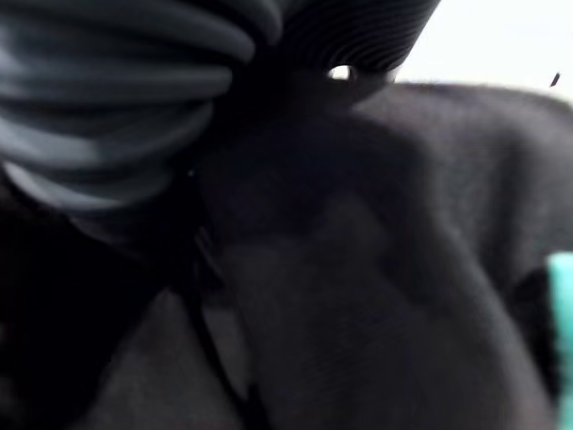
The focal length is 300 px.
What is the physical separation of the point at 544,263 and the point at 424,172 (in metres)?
0.037

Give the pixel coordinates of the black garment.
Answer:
(368, 267)

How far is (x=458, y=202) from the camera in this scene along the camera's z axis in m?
0.071

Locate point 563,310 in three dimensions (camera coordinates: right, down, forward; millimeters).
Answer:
(63, 22, 68)

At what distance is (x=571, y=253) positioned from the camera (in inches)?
2.87

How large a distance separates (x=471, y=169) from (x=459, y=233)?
0.71 inches

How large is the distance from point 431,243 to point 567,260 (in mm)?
29

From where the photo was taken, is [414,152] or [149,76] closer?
[414,152]

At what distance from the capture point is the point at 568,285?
0.069m

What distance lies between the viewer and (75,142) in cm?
9.2

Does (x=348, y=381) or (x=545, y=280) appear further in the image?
(x=348, y=381)

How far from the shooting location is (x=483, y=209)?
73 mm

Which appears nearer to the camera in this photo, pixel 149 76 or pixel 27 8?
pixel 27 8

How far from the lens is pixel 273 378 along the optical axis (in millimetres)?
67

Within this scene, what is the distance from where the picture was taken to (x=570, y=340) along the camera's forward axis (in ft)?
0.210

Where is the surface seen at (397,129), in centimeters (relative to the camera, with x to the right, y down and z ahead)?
(2.6, -2.0, 7.1)

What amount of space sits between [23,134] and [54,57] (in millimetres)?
29

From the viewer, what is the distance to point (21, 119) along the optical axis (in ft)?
0.291
